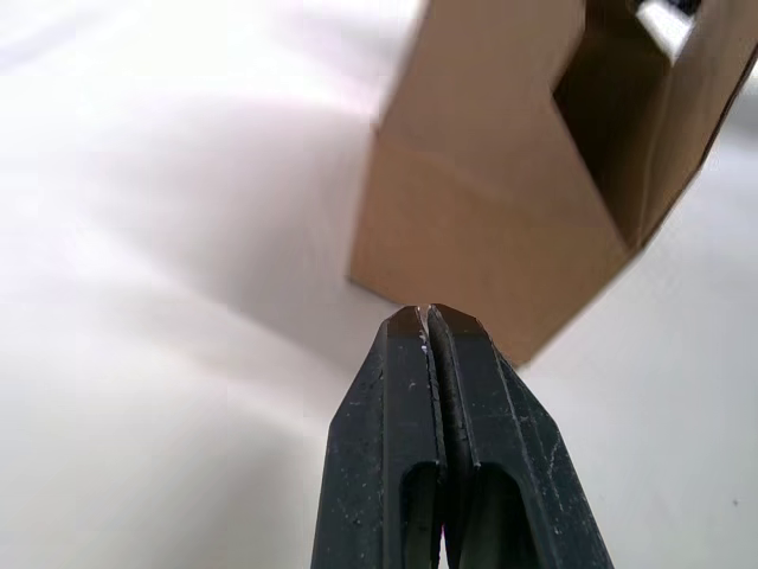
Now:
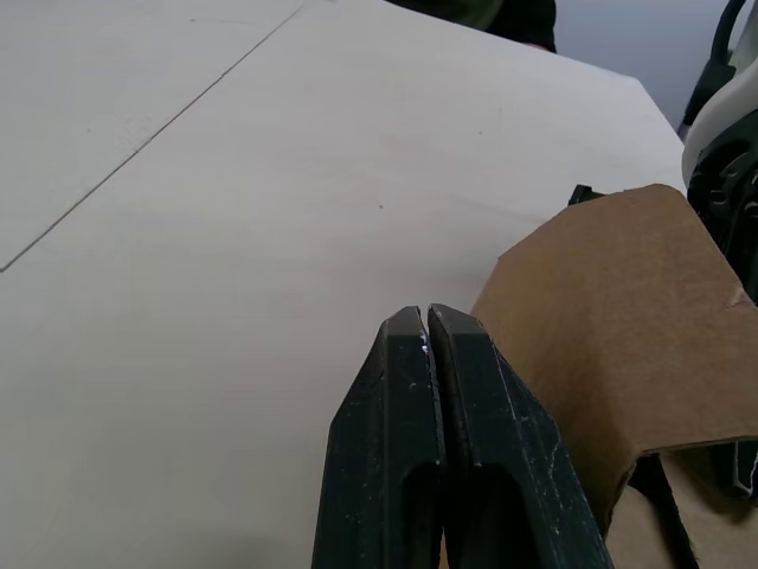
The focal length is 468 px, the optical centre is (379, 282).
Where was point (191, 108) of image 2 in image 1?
out of view
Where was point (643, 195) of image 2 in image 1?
out of view
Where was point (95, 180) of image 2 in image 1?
out of view
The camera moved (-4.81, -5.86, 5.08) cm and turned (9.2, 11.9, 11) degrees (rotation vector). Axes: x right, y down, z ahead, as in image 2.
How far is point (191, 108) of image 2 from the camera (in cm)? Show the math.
Same point in image 1: out of view, so can't triangulate
Depth ≈ 30.2 cm
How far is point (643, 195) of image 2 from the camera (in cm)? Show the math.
Same point in image 1: out of view, so can't triangulate
Depth ≈ 11.2 cm
